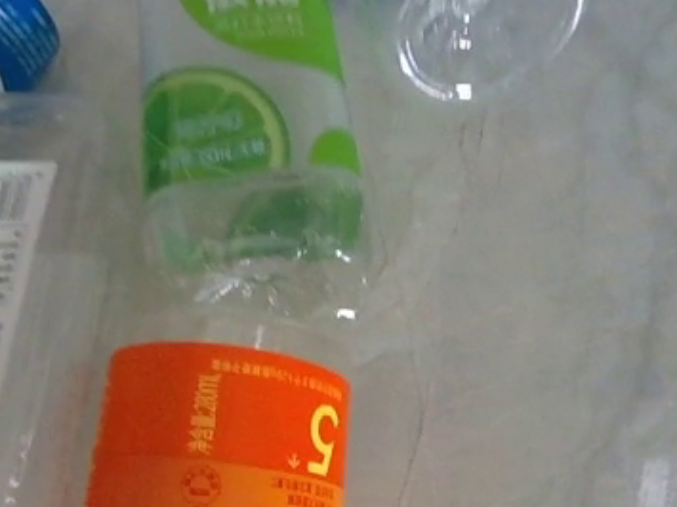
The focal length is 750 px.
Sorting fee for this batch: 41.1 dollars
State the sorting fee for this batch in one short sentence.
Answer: The sorting fee for this batch is 41.1 dollars.
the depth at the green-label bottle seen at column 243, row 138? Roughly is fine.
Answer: I'd say 18 cm.
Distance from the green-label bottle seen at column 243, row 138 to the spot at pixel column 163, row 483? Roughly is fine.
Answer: It's about 9 cm.
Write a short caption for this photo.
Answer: Clear plastic packaging on a grey surface
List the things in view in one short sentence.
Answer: There is a clear bottle with a green label, an orange-labelled bottle, a clear plastic container with a white label, part of something blue, and another clear plastic item.
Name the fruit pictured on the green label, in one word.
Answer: Lime
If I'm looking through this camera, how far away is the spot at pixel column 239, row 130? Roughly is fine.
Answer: I'd say 19 cm.
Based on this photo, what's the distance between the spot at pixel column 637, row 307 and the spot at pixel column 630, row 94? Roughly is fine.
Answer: roughly 8 cm
